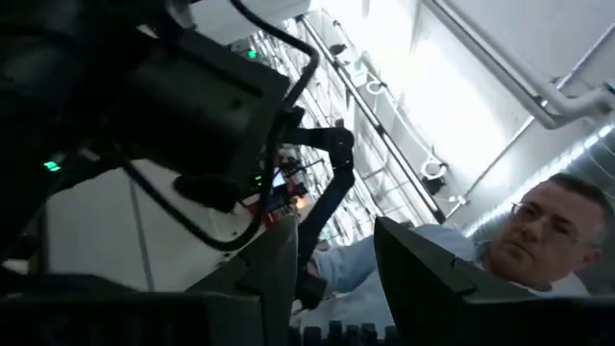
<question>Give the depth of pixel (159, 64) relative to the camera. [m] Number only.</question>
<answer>0.135</answer>
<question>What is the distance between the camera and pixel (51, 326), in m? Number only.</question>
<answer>0.035</answer>
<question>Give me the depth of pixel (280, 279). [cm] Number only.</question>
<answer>7.3</answer>
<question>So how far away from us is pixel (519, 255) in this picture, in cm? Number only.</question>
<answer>48.2</answer>
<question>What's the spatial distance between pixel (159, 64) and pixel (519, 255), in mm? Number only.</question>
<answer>551</answer>
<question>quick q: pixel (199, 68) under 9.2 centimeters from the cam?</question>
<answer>no</answer>
